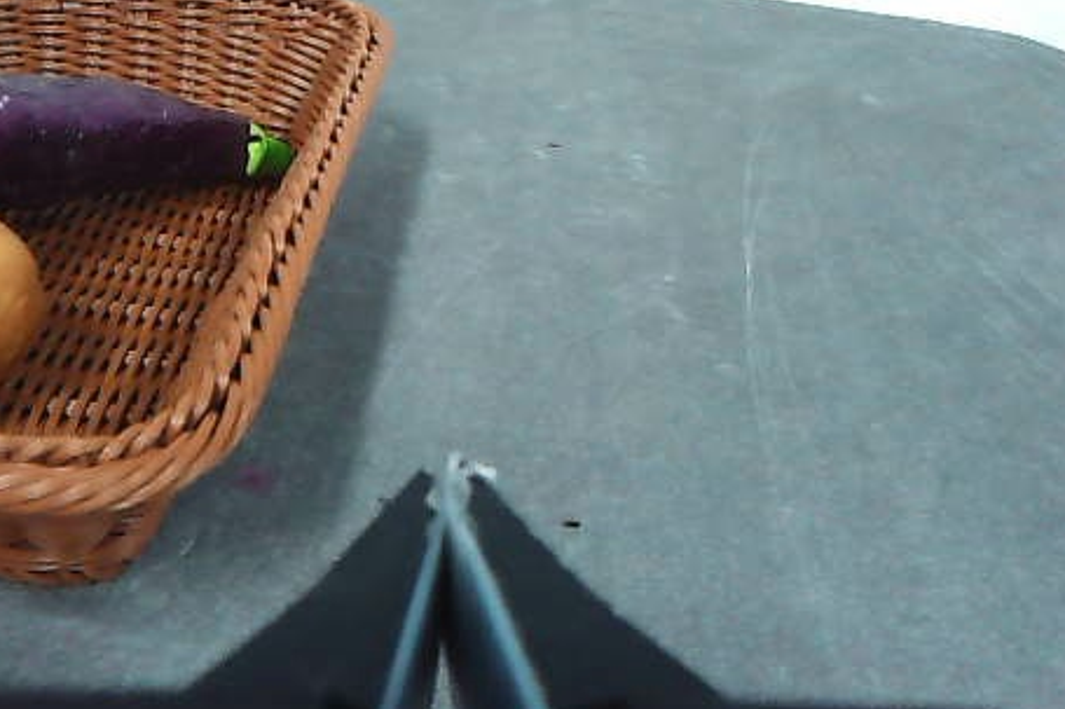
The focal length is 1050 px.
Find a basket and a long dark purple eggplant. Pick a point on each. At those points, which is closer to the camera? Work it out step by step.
Basket: pixel (47, 480), depth ≈ 19.7 cm
Long dark purple eggplant: pixel (5, 141), depth ≈ 28.7 cm
Comparison: 19.7 < 28.7
Answer: basket
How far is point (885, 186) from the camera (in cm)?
50.1
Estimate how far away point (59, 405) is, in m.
0.287
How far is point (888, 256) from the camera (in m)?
0.446
